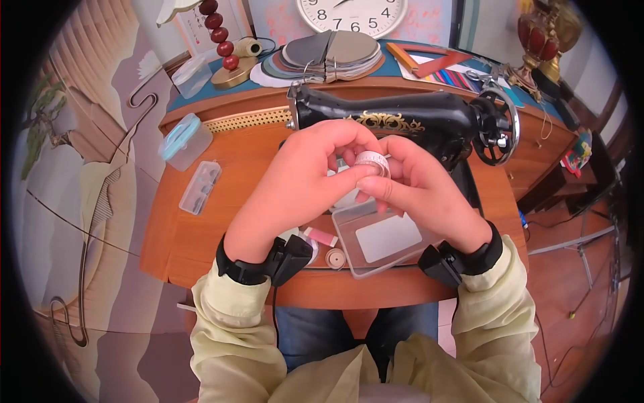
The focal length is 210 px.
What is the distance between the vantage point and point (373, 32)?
1.488 ft

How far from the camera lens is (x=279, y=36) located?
19.57 inches

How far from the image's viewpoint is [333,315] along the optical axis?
0.49 meters

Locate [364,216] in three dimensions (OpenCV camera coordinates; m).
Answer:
(0.064, 0.027, 0.357)

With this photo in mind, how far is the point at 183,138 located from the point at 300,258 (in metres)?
0.45

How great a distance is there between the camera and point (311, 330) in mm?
426

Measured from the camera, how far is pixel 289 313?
0.44 metres

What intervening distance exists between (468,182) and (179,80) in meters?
0.82

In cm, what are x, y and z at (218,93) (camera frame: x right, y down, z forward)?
(-30.3, -29.9, 45.6)

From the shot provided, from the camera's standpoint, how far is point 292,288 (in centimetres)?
31.5

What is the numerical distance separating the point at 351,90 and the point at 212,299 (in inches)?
17.41

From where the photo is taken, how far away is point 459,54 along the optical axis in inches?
17.76

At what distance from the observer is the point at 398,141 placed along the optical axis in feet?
0.61

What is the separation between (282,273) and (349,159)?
0.14m

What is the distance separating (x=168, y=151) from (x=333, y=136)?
48.9cm

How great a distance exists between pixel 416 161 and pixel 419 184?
0.067 feet

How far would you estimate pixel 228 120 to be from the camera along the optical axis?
0.48 meters

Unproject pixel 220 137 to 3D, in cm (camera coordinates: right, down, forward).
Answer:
(-29.5, -17.6, 49.3)

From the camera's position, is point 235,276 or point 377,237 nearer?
point 235,276
